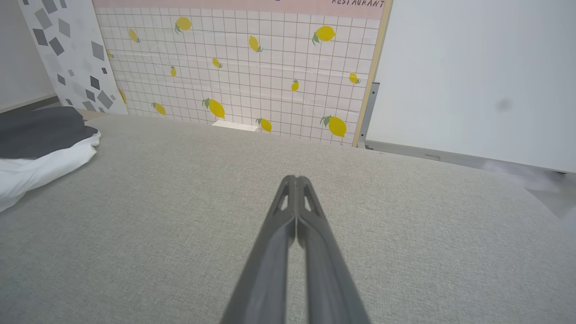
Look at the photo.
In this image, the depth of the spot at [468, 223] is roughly 315 millimetres.
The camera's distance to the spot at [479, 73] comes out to 888 millimetres.
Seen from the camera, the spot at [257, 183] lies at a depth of 352 millimetres.
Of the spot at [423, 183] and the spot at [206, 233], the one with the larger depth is the spot at [423, 183].
